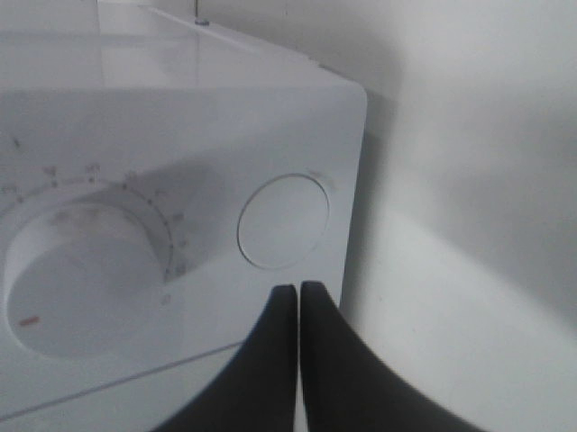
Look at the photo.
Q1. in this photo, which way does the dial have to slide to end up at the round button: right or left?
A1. Right.

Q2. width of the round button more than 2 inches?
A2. Nope.

